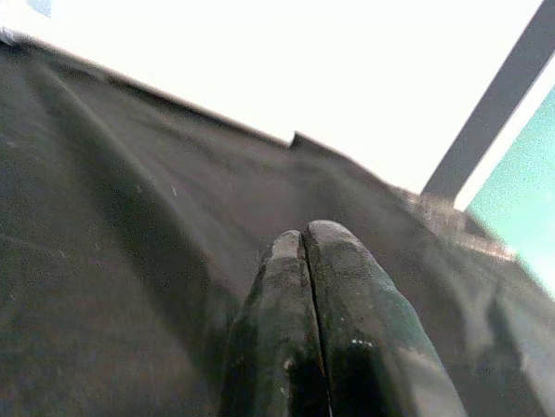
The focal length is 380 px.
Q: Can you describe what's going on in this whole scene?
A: Two dark gripper fingers, pressed together, point toward a large expanse of dark, wrinkled cloth-like material. Behind it is a bright white area, with a dark diagonal strip and a pale green patch at the right. The picture is a little blurry and the background is overexposed.
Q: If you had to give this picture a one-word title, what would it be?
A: Fabric
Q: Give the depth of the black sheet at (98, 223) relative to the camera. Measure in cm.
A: 21 centimetres or so.
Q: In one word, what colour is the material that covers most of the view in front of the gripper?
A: Black
